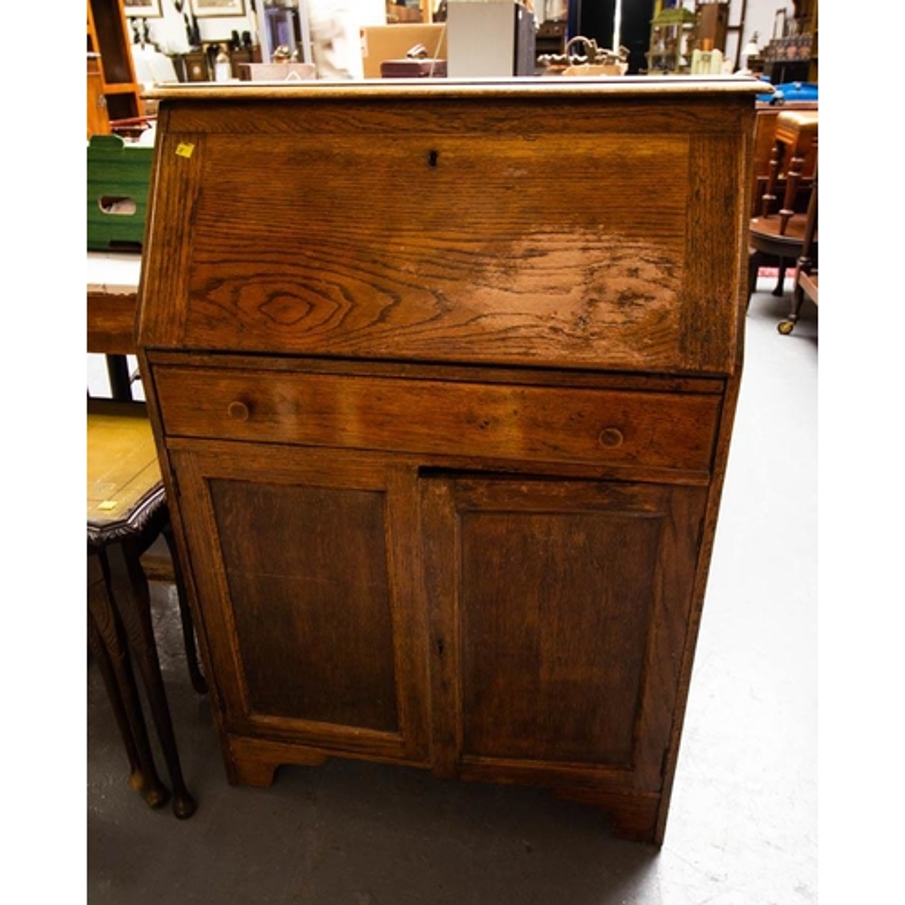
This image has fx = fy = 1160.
The real width of the oak bureau is roughly 0.8 m.
The true width of the cabinet door panel at (308, 592) is 0.3 m.
Seen from the camera, the wooden drawer lies at a depth of 1.5 m.
Lengthwise, the cabinet door panel at (308, 592) comes in at around 0.5 m.
